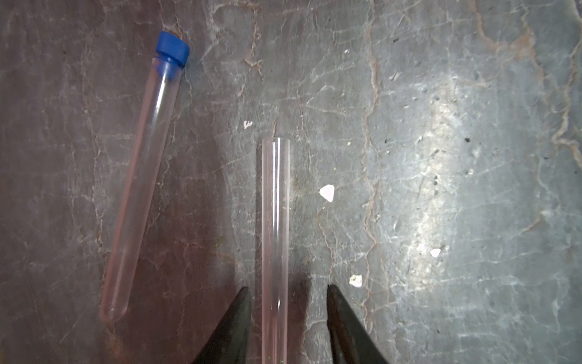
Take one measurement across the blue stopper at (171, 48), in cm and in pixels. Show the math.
Real size ≈ 1.2 cm
Opposite edges: (167, 57), (178, 38)
Size in pixels = √((178 - 167)² + (57 - 38)²) = 22 px
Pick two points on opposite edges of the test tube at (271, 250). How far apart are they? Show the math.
Real size ≈ 1.6 cm
Opposite edges: (261, 250), (288, 250)
Size in pixels = 288 - 261 = 27 px
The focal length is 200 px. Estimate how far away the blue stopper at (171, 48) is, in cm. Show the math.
Distance = focal length · real size / size in pixels = 200 · 1.2 / 22 = 10.9 cm
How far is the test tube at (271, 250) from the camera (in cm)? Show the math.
Distance = focal length · real size / size in pixels = 200 · 1.6 / 27 = 11.9 cm
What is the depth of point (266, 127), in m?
0.120
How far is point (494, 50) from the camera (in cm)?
10.4
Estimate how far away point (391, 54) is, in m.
0.110
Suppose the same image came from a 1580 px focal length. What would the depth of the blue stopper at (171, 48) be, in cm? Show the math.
Distance = focal length · real size / size in pixels = 1580 · 1.2 / 22 = 86.2 cm
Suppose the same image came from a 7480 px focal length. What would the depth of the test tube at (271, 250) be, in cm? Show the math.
Distance = focal length · real size / size in pixels = 7480 · 1.6 / 27 = 443.3 cm
